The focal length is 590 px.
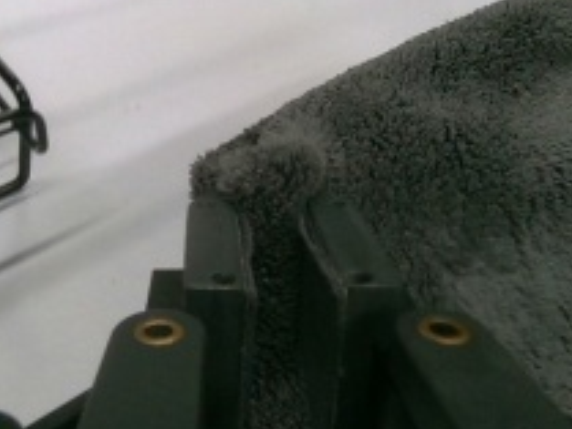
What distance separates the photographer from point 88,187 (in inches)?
8.41

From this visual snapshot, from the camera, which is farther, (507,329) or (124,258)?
(124,258)

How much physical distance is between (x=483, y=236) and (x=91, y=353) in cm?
11.5

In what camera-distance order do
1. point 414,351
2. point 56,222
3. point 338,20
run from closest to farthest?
point 414,351
point 56,222
point 338,20

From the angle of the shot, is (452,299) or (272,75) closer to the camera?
(452,299)

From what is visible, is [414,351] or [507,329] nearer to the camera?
[414,351]

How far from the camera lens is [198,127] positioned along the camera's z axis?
0.25m

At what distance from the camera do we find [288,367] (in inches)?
4.04

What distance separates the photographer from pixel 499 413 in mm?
59

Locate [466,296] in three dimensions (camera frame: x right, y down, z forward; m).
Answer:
(0.040, 0.019, 0.142)

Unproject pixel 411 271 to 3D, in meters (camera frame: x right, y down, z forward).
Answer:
(0.026, 0.012, 0.130)

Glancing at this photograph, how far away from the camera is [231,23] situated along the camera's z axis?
312 millimetres

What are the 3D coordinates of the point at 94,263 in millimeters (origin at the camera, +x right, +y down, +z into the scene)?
(-65, 17, 195)

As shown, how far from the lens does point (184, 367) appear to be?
2.48 inches

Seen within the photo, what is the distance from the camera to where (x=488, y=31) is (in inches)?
5.22

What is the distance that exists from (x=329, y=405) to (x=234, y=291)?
2.1cm

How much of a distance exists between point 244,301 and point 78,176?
0.517ft

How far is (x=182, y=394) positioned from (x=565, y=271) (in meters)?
0.13

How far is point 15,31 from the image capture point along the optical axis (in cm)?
25.5

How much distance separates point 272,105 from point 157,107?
0.06 m

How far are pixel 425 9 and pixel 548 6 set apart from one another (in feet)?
0.84

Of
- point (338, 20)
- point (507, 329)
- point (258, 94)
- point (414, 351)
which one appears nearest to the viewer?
point (414, 351)

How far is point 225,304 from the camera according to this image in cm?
7.7
